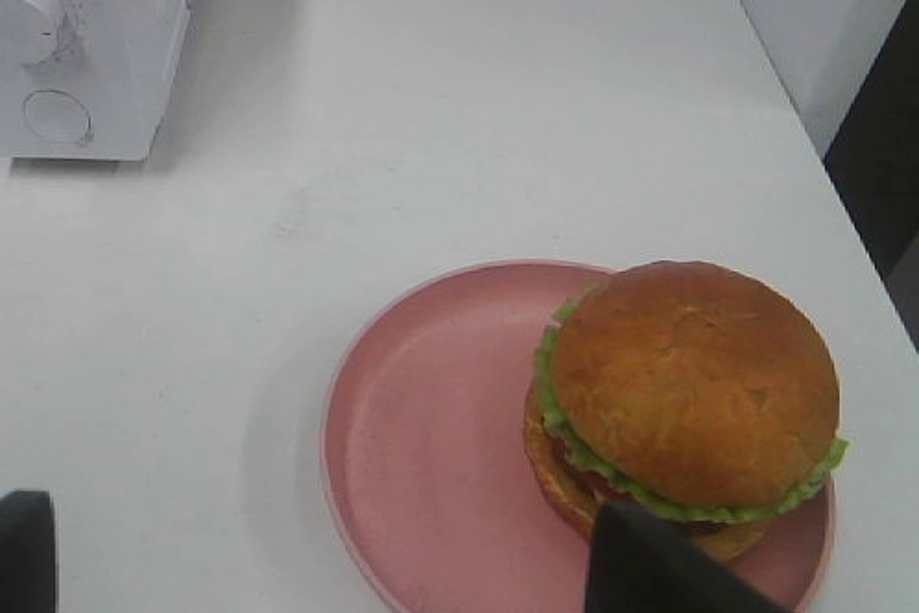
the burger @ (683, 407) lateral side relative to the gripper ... Right.
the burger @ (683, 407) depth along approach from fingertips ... 17.8 cm.
